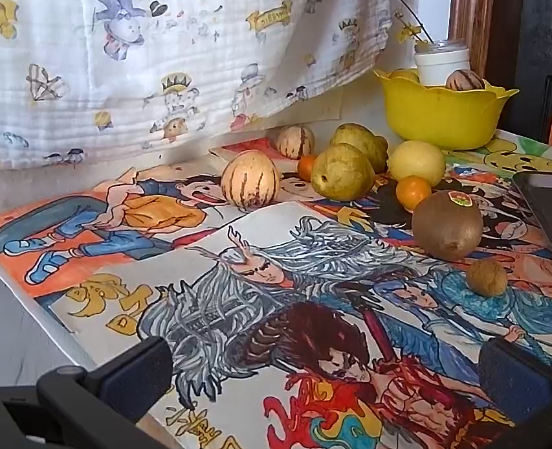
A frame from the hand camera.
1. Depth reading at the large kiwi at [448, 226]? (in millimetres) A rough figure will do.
339 mm
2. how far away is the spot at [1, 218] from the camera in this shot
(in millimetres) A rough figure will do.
364 mm
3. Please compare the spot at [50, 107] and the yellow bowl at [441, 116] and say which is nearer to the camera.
The spot at [50, 107]
